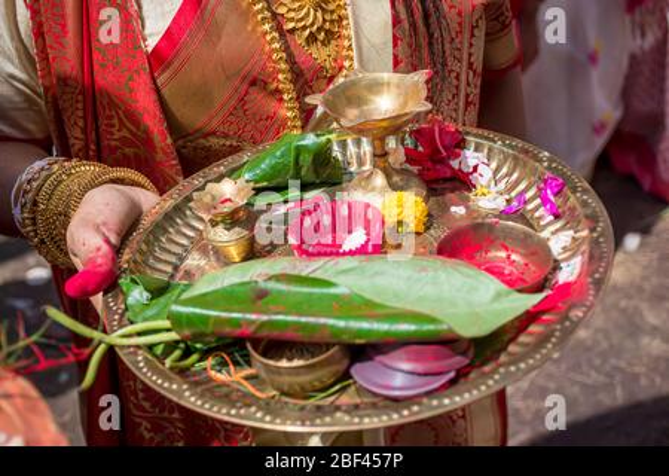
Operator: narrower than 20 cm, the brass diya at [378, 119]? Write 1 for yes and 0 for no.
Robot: 1
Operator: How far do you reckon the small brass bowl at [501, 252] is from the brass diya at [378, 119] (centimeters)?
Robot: 11.7
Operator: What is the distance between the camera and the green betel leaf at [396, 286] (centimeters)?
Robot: 67.7
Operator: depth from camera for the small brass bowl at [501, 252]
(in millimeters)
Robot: 735
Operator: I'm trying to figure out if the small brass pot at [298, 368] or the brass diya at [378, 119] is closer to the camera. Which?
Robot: small brass pot
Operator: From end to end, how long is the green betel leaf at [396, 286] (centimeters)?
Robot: 20.0
